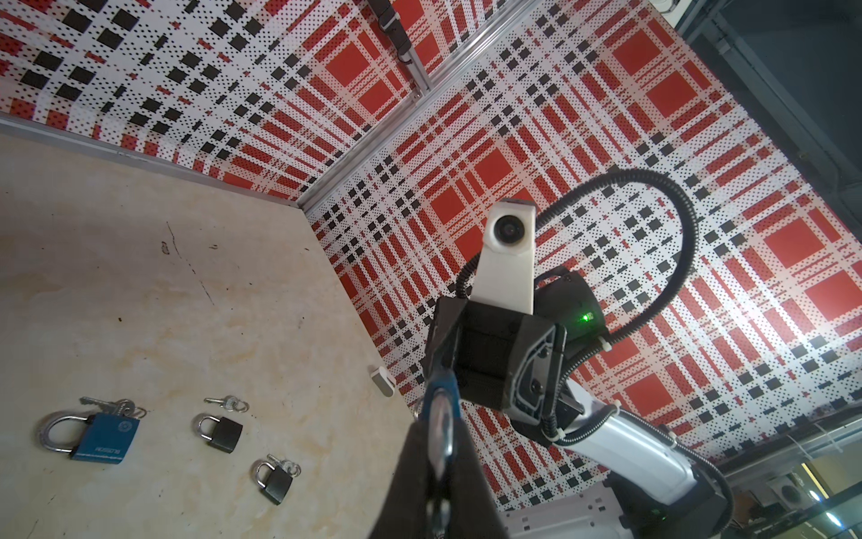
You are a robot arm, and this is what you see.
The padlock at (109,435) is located thirty-eight centimetres from the end effector's fingertips.
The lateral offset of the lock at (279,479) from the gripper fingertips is twenty centimetres to the left.
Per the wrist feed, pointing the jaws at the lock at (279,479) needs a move down.
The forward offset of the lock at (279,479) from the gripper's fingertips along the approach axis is eighteen centimetres.
